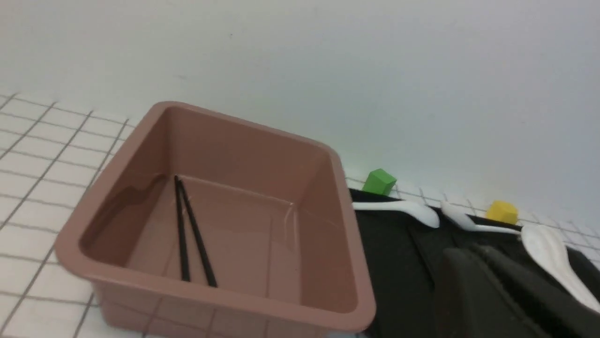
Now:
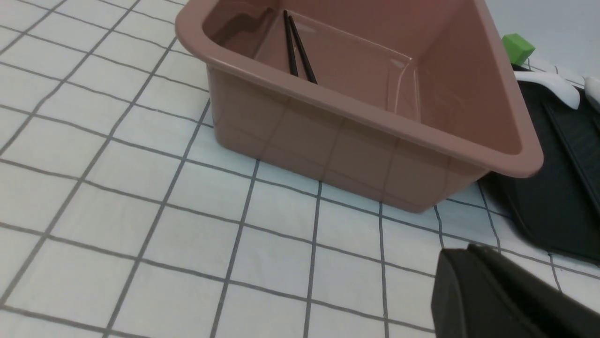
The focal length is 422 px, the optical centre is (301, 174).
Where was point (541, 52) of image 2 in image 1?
[406, 178]
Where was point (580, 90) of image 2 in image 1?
[437, 210]
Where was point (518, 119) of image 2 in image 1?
[358, 273]
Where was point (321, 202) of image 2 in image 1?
out of view
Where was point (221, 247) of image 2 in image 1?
out of view
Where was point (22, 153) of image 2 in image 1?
out of view
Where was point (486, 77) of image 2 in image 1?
[339, 231]
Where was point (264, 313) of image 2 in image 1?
out of view
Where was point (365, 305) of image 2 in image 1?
out of view
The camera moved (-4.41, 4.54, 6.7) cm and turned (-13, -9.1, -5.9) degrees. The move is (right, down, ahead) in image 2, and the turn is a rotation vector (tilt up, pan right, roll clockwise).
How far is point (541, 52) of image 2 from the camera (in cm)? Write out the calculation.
In image 1: (406, 178)
Lens distortion: small
With the camera's turn undone = (406, 178) rotated by (13, 9.1, 5.9) degrees = (488, 94)
Parallax in x = 488 - 541 = -53 px
Pixels from centre = 488 - 301 = 187 px
Depth = (focal length * move right - pixels from centre * move ahead) / parallax = (422 * (-4.41) - 187 * 6.7) / (-53) = (-1861.02 - 1252.9) / (-53) = -3113.92 / (-53) = 58.8 cm
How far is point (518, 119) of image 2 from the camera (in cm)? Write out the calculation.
In image 1: (358, 273)
Lens distortion: small
With the camera's turn undone = (358, 273) rotated by (13, 9.1, 5.9) degrees = (420, 186)
Parallax in x = 420 - 518 = -98 px
Pixels from centre = 420 - 301 = 119 px
Depth = (focal length * move right - pixels from centre * move ahead) / parallax = (422 * (-4.41) - 119 * 6.7) / (-98) = (-1861.02 - 797.3) / (-98) = -2658.32 / (-98) = 27.1 cm
